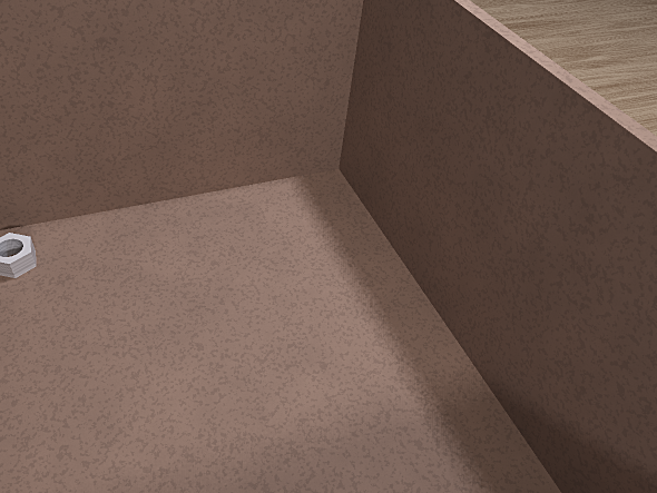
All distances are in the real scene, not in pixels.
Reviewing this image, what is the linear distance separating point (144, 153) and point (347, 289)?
21.1 cm

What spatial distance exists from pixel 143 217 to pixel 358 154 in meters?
0.207

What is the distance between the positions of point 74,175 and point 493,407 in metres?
0.381

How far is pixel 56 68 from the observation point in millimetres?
415

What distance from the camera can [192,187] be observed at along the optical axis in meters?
0.538

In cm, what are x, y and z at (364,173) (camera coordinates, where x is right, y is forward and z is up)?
(3.3, 54.4, 6.9)

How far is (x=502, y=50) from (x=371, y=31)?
0.163 metres

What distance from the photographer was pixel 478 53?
36.3 cm

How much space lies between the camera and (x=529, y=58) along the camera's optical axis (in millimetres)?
325

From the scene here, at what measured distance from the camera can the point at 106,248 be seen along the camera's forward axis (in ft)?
1.587

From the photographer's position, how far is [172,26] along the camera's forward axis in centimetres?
42.9

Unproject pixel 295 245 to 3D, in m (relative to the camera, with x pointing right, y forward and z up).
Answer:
(-0.029, 0.511, 0.001)

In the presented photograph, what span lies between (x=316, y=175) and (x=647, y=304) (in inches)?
14.02

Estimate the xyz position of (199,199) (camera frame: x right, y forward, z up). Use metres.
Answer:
(-0.122, 0.541, 0.044)

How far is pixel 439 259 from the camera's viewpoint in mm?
454

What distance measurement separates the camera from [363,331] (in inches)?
17.75

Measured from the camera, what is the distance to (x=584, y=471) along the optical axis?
1.156ft
